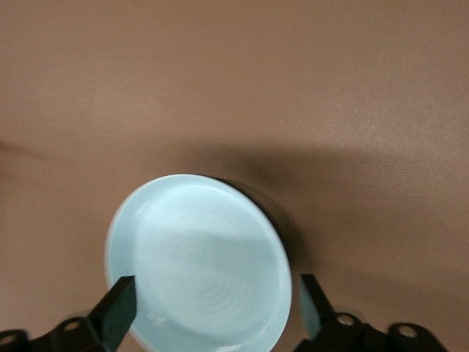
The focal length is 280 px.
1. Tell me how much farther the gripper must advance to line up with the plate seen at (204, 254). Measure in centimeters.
10.1 cm
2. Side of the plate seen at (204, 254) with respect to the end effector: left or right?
Left
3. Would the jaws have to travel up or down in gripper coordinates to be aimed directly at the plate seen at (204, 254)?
Down
